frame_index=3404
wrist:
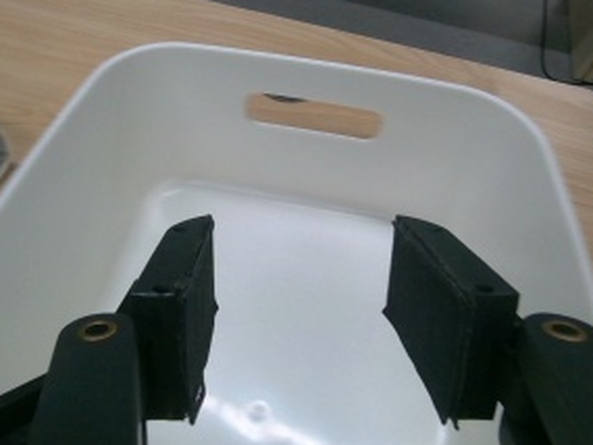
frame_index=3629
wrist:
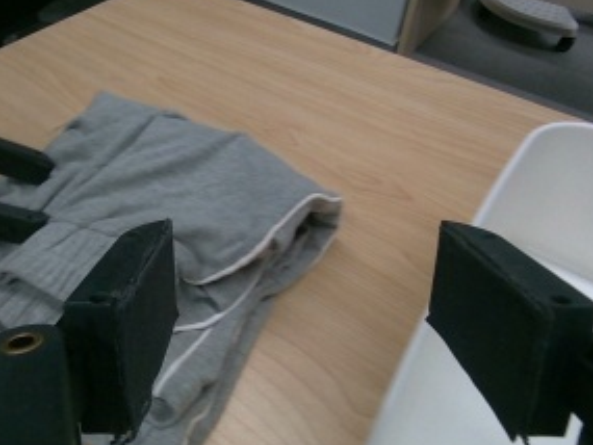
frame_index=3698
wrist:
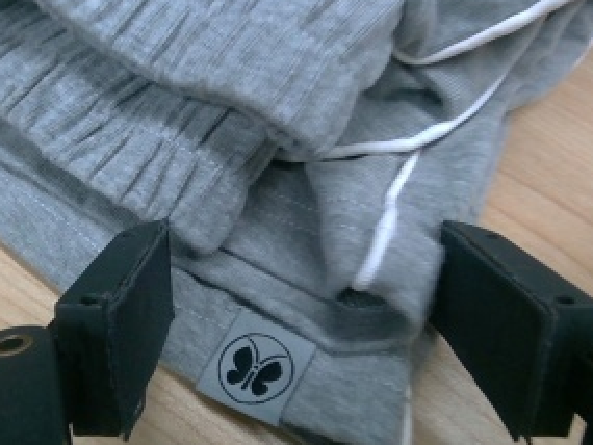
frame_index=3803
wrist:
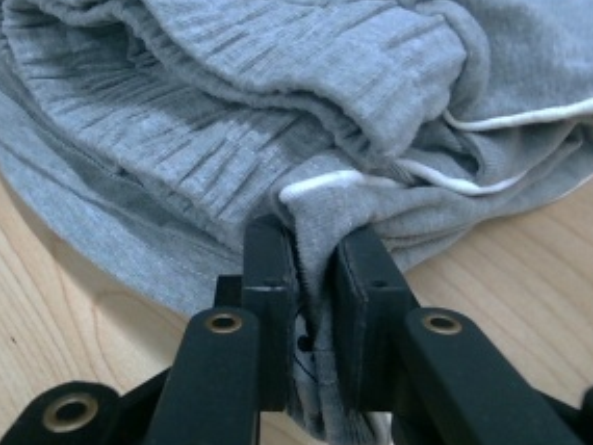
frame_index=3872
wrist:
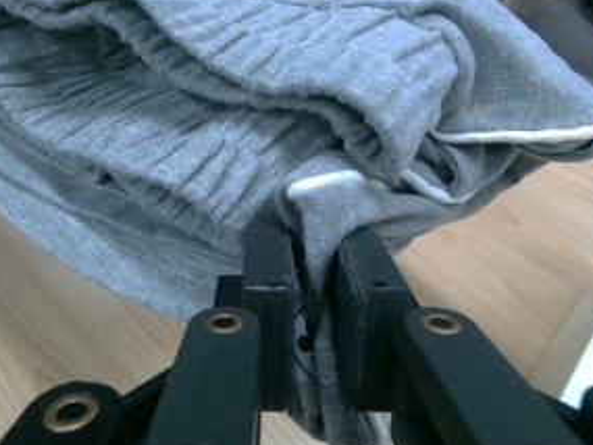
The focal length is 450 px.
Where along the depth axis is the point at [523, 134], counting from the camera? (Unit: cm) about 10.0 centimeters
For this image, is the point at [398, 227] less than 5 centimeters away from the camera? no
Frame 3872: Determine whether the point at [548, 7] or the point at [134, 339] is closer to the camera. the point at [134, 339]
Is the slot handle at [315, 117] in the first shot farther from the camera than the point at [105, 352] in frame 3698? yes
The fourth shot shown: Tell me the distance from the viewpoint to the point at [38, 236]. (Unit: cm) about 15.2 centimeters
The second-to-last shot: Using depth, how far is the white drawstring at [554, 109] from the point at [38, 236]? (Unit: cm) about 16.3 centimeters
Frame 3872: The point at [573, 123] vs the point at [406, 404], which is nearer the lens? the point at [406, 404]
